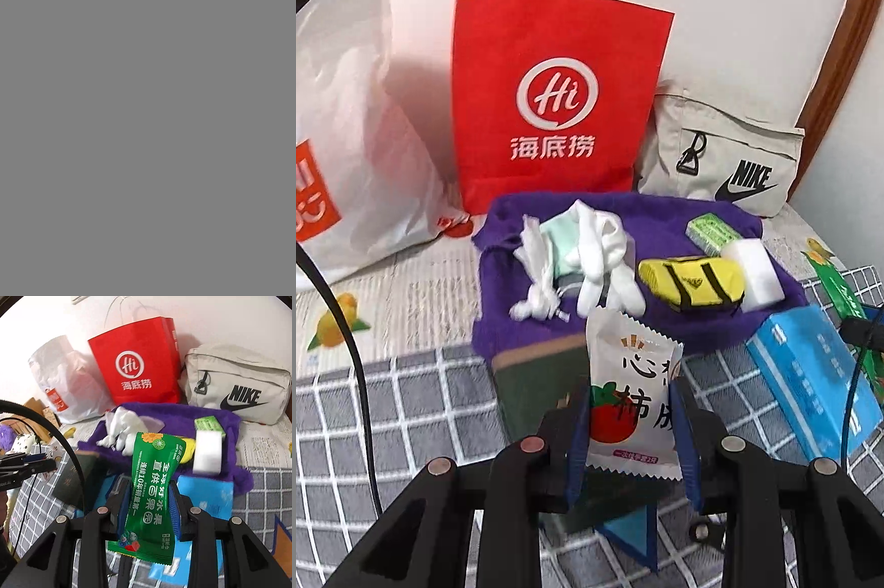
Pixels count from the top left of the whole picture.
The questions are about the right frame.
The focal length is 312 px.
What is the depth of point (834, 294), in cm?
17.8
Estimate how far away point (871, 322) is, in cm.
15.7
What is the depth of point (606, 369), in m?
0.112
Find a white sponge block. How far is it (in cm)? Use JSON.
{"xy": [758, 269], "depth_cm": 33.0}
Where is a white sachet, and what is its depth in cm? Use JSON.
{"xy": [631, 385], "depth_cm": 11.1}
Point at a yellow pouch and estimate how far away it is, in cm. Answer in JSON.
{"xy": [692, 281], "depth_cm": 32.2}
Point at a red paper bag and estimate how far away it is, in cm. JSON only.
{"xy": [561, 102], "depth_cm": 27.1}
